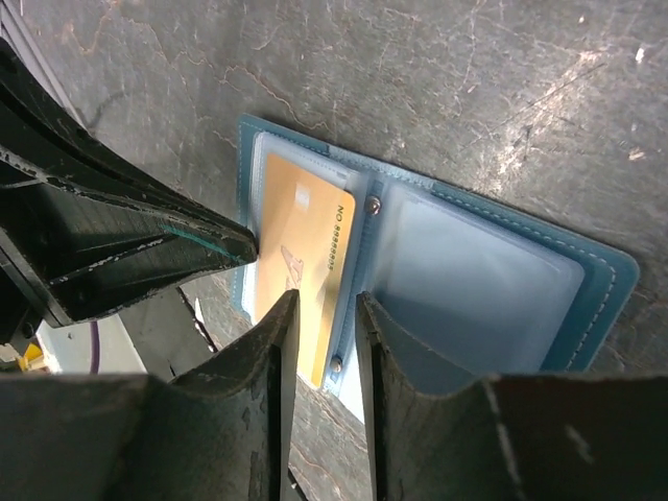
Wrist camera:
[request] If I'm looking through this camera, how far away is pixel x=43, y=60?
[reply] 39.7 cm.
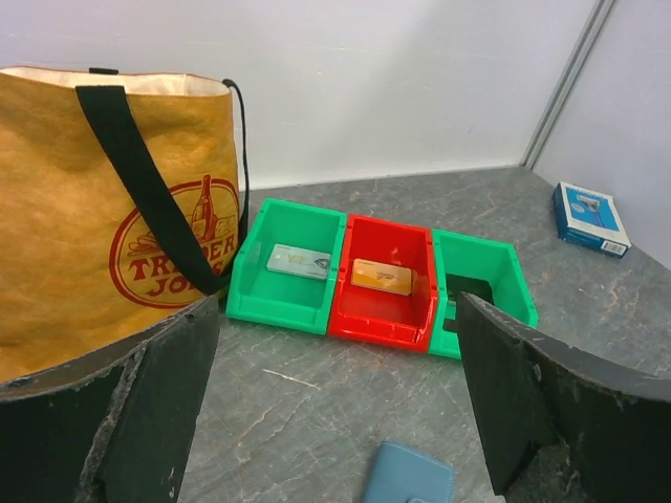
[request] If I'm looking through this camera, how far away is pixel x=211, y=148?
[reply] 38.1 cm.
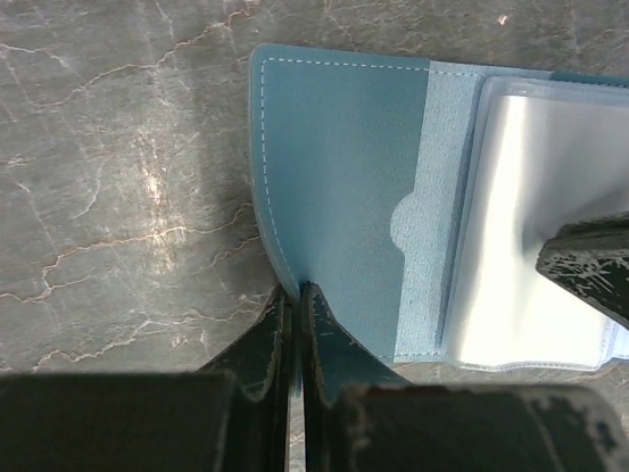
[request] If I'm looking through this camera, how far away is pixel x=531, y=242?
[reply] 15.3 cm.
